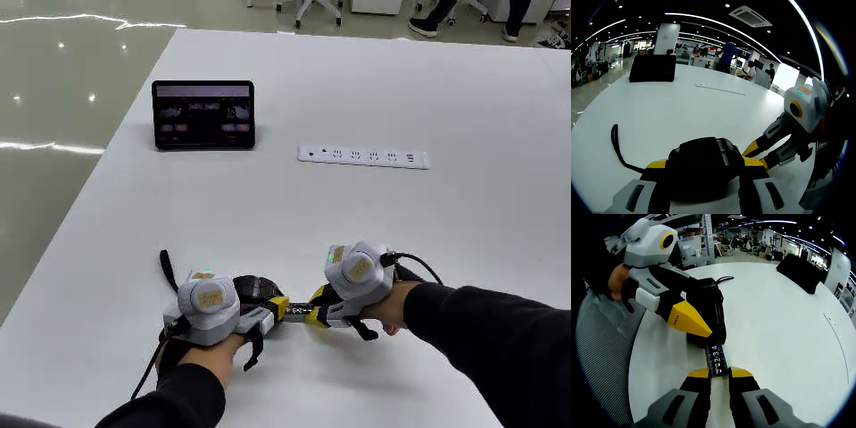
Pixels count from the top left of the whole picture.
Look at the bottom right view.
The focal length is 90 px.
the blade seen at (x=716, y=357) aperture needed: 1.0 inches
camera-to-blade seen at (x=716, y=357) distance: 4.8 inches
